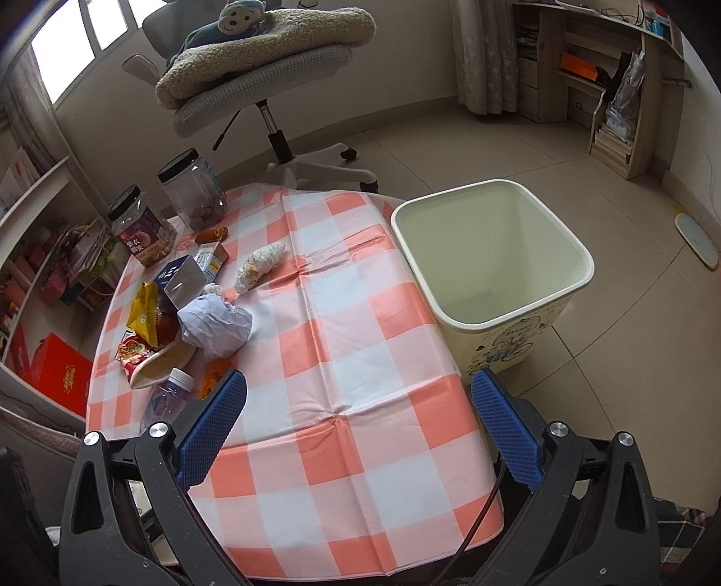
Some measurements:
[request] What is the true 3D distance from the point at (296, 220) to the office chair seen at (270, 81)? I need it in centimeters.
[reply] ~35.2 cm
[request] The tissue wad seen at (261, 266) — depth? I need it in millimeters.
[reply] The camera is 353 mm from the tissue wad seen at (261, 266).
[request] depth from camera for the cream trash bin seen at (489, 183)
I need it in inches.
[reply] Maybe 14.9 in.
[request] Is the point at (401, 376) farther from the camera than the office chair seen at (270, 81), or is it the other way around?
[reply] I'd go with the office chair seen at (270, 81).
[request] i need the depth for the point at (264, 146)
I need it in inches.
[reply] It's about 47.3 in away.
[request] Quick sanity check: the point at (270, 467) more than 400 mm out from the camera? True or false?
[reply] False.
